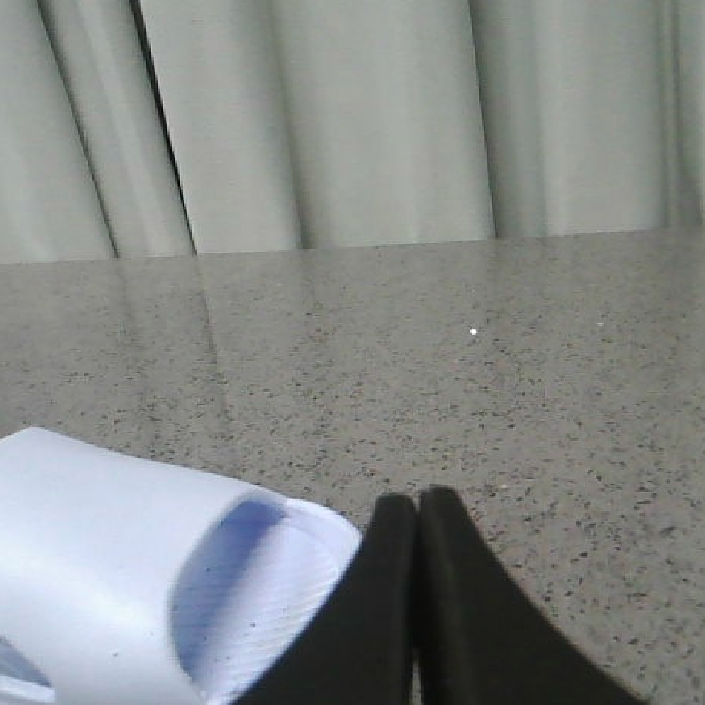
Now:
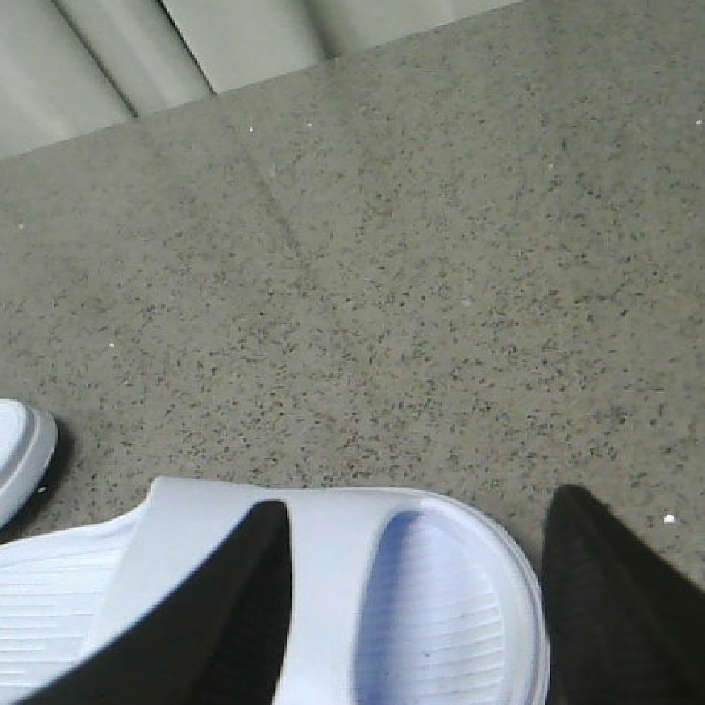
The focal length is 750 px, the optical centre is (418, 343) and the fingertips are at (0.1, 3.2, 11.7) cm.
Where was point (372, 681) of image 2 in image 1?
[189, 642]
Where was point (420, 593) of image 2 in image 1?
[262, 581]
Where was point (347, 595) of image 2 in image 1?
[178, 551]
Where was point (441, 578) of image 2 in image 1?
[288, 568]
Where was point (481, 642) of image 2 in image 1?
[311, 611]
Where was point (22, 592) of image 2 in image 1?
out of view
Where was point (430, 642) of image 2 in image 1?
[260, 616]
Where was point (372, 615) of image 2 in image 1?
[207, 594]
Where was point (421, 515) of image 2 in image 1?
[284, 516]
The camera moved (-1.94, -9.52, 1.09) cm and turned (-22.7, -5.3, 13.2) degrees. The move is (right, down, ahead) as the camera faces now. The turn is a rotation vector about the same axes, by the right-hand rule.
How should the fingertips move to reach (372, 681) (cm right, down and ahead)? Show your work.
In image 1: (189, 642)
Lens distortion: small
Without the rotation = (189, 642) rotated by (22.7, 5.3, -13.2) degrees = (312, 362)
Shift in y = 362 - 681 = -319 px
Pixels from centre = 362 - 343 = 19 px
Depth = (focal length * move down - pixels from centre * move ahead) / shift = (750 * (-9.52) - 19 * 1.09) / (-319) = (-7140 - 20.71) / (-319) = -7160.71 / (-319) = 22.4 cm
Right of the camera = (x - centre x) * depth / focal length = (372 - 418) * 22.4 / 750 = -1.4 cm
Down from the camera = (y - centre y) * depth / focal length = (681 - 343) * 22.4 / 750 = 10.1 cm
From the fingertips = (right, down, depth) - fingertips = (-1.4, 10.1, 22.4) - (0.1, 3.2, 11.7) = (-1.5, 6.9, 10.7) cm
Between the fingers? no
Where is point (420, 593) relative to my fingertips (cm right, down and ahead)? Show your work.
In image 1: (262, 581)
Lens distortion: small
Without the rotation = (262, 581) rotated by (22.7, 5.3, -13.2) degrees = (361, 297)
Shift in y = 297 - 593 = -296 px
Pixels from centre = 297 - 343 = -46 px
Depth = (focal length * move down - pixels from centre * move ahead) / shift = (750 * (-9.52) - (-46) * 1.09) / (-296) = (-7140 - (-50.14)) / (-296) = -7089.86 / (-296) = 24.0 cm
Right of the camera = (x - centre x) * depth / focal length = (420 - 418) * 24.0 / 750 = 0.1 cm
Down from the camera = (y - centre y) * depth / focal length = (593 - 343) * 24.0 / 750 = 8.0 cm
From the fingertips = (right, down, depth) - fingertips = (0.1, 8.0, 24.0) - (0.1, 3.2, 11.7) = (0.0, 4.8, 12.3) cm
Between the fingers? no
